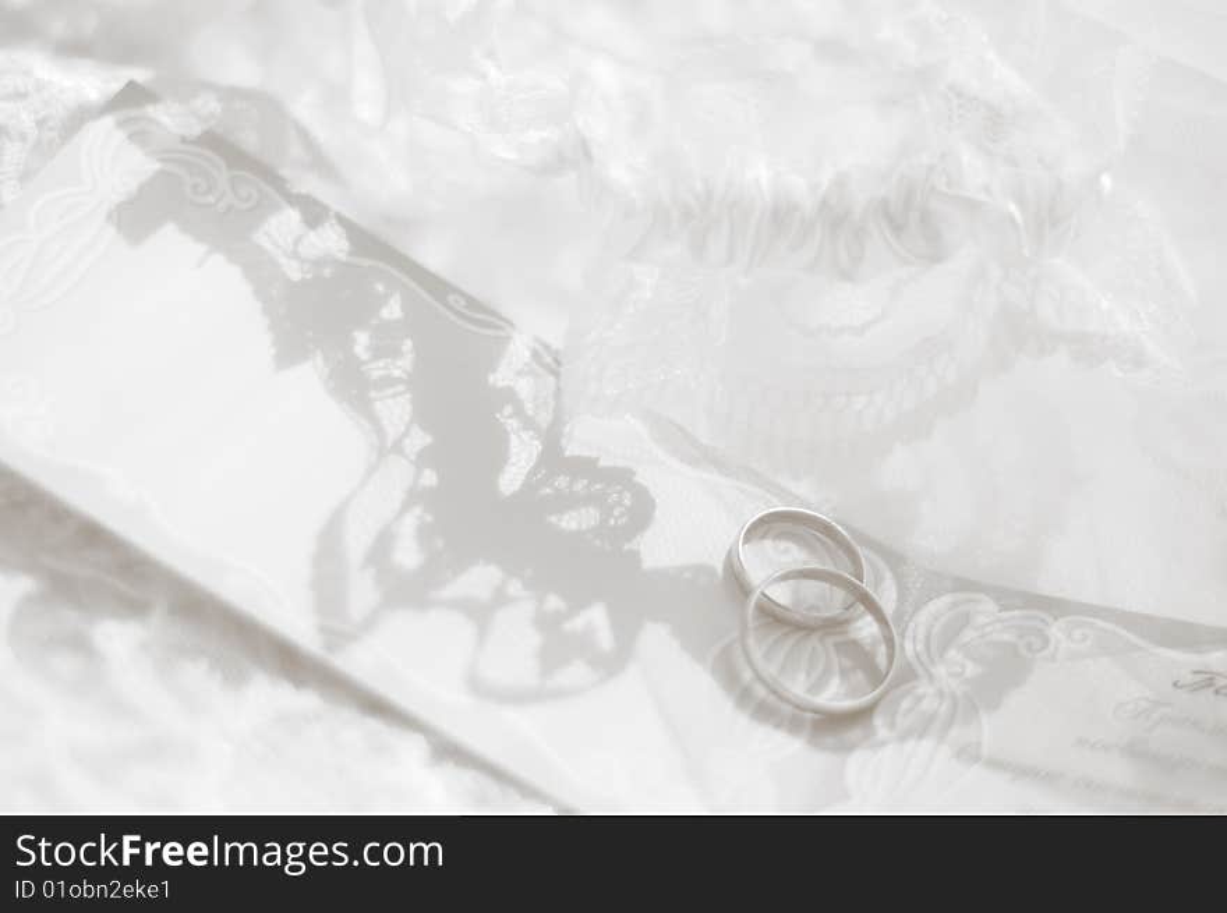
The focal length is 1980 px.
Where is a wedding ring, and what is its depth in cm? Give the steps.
Position in the image: (856, 598)
Edges: (778, 570), (862, 710)
Size in the image = √((862 - 778)² + (710 - 570)²) = 163 px
Actual size ≈ 2.1 cm
Depth = focal length × actual size / size in the image = 1980 × 2.1 / 163 = 25.5 cm
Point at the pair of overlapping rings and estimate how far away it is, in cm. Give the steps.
Position in the image: (810, 619)
Edges: (771, 508), (852, 711)
Size in the image = √((852 - 771)² + (711 - 508)²) = 219 px
Actual size ≈ 2.8 cm
Depth = focal length × actual size / size in the image = 1980 × 2.8 / 219 = 25.3 cm
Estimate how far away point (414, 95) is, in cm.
26.3
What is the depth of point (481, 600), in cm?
25.3
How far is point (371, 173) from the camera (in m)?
0.29
